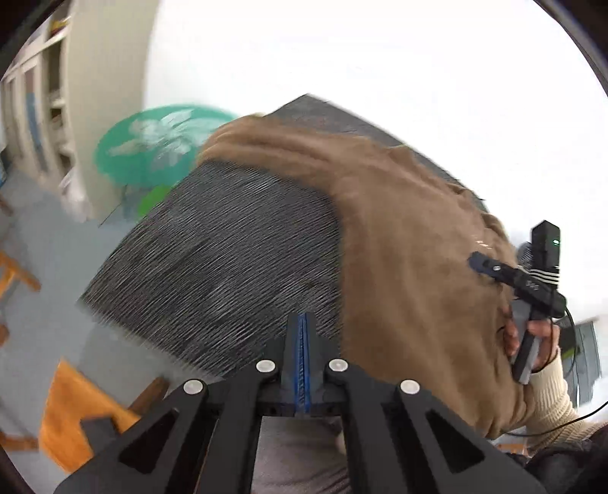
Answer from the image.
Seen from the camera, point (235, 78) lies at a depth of 58.7 centimetres.
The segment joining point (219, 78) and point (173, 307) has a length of 81.2 centimetres.
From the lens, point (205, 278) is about 15.4 centimetres away.
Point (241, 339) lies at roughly 14.0 centimetres from the camera.
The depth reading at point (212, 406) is 5.7 centimetres.
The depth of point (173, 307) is 13.8 centimetres.
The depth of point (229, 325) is 14.2 centimetres.
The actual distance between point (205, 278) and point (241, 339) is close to 4.9 centimetres.
